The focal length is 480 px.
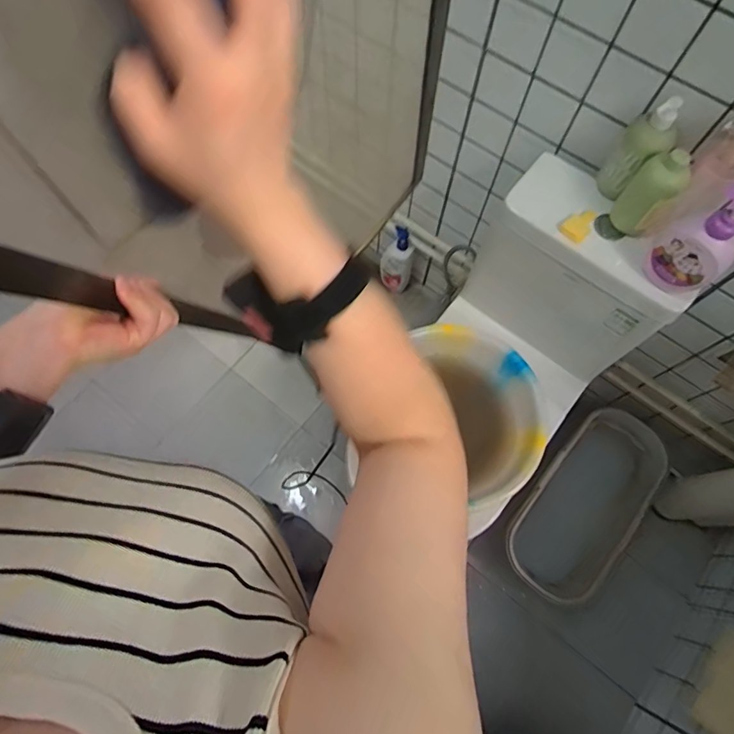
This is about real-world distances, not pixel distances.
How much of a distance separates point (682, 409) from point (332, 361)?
123.3 centimetres

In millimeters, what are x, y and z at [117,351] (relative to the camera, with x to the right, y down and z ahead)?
(-197, -12, 379)

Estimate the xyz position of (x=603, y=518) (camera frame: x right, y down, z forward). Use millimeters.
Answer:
(638, 409, 1297)

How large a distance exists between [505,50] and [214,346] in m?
1.077

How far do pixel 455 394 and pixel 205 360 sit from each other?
87.2cm

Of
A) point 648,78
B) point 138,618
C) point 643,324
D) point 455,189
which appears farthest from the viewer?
point 455,189

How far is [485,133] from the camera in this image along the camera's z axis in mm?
990

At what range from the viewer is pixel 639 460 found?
1.292m

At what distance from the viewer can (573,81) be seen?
2.600ft

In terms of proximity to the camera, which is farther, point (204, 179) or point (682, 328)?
point (682, 328)

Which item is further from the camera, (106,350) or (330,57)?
(330,57)

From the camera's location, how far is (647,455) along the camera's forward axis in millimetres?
1275

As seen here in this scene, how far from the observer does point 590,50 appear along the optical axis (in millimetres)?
739

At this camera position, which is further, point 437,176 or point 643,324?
point 437,176

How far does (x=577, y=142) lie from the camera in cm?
88.6

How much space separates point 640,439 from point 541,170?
84.4cm

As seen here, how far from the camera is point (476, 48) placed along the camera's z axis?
0.852 m

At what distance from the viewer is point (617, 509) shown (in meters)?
1.275

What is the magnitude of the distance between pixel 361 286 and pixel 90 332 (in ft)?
0.701

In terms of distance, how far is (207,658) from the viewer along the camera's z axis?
0.193m

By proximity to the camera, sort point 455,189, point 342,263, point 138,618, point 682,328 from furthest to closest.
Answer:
point 455,189 > point 682,328 > point 342,263 > point 138,618

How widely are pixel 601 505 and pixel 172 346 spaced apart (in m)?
1.332

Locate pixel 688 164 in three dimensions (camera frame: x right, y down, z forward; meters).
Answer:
(0.462, -0.291, 0.690)
